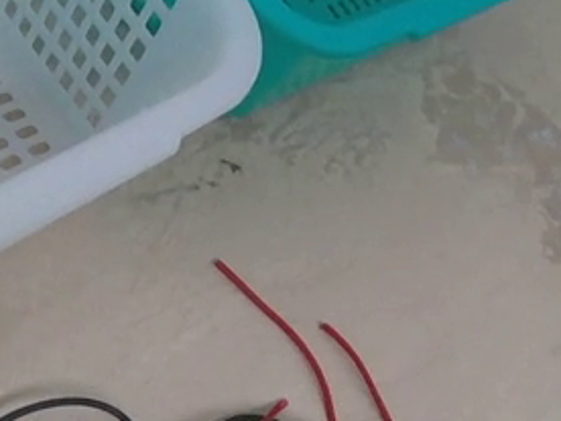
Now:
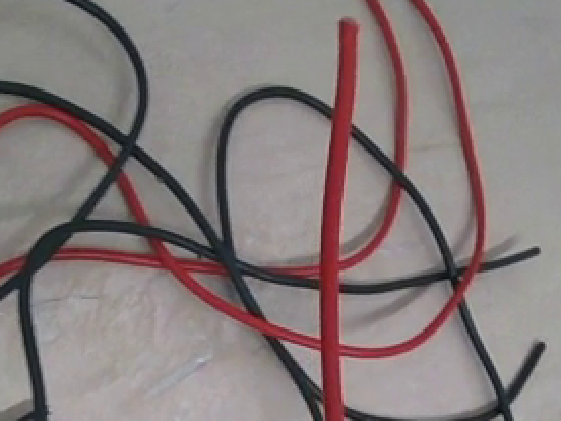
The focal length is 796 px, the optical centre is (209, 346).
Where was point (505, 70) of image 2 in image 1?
[401, 349]
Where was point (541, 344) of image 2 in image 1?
out of view
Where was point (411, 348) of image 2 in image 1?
out of view
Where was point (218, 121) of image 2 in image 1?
out of view
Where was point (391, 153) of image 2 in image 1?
out of view
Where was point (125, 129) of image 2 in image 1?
out of view
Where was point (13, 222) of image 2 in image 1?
out of view
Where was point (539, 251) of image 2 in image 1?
out of view
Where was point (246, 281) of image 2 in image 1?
out of view
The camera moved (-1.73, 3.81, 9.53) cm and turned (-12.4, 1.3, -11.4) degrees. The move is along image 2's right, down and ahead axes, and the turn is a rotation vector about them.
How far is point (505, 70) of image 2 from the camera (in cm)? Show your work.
In image 1: (401, 349)
Lens distortion: small
Corrected for the turn = (401, 349) rotated by (12.4, -1.3, 11.4) degrees = (398, 213)
Parallax in y = 213 - 70 = 143 px
Pixels from centre = 213 - 346 = -133 px
Depth = (focal length * move down - pixels from centre * move ahead) / parallax = (796 * 3.81 - (-133) * 9.53) / 143 = (3032.76 - (-1267.49)) / 143 = 4300.25 / 143 = 30.1 cm
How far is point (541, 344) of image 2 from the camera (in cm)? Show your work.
In image 1: out of view, so can't triangulate
Estimated depth ~ 28.9 cm
